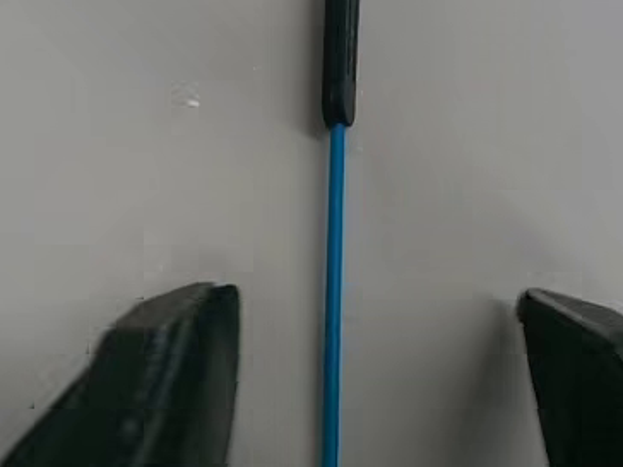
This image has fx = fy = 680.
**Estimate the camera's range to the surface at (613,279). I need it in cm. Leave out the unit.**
10.6

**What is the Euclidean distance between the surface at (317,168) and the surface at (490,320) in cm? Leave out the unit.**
3.7

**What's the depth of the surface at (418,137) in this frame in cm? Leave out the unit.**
11.2

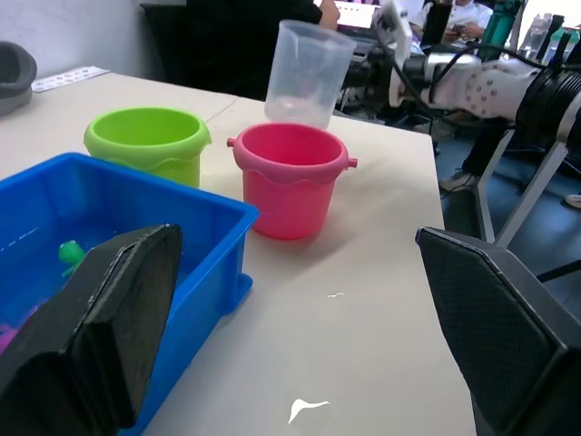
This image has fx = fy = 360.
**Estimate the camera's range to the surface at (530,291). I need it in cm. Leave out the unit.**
6.4

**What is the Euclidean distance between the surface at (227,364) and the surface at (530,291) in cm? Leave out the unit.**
23.3

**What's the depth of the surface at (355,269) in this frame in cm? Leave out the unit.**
36.2

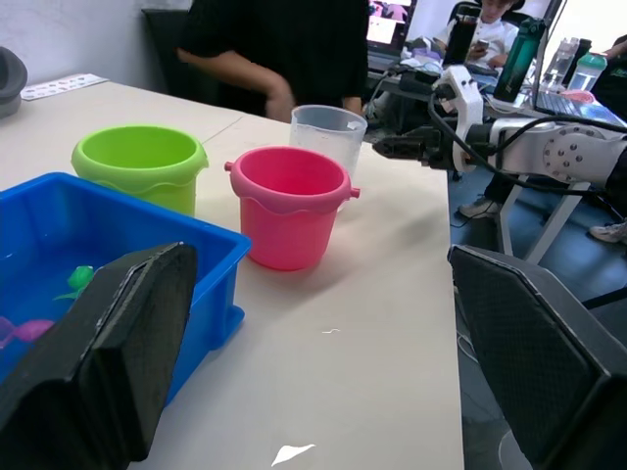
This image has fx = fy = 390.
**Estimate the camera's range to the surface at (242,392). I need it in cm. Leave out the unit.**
27.6

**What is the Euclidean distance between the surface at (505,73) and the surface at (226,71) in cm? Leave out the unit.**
82.8

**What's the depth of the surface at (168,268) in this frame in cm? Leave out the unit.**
7.5

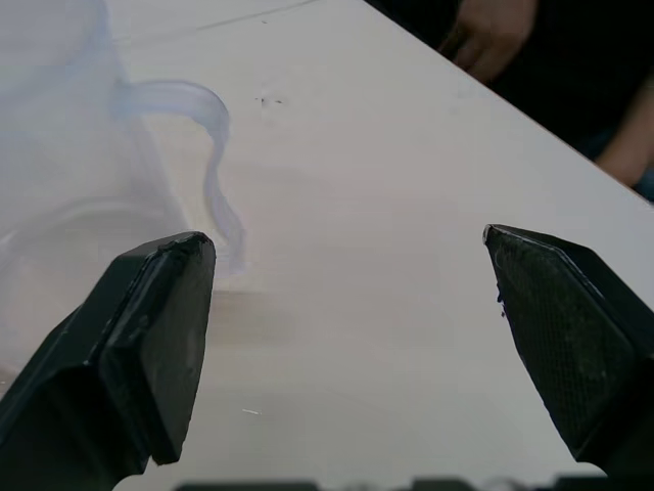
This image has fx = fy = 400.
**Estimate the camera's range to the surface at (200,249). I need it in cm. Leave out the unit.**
8.8

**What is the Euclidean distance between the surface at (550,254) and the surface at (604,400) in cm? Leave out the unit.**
2.6

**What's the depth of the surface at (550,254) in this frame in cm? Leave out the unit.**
7.4

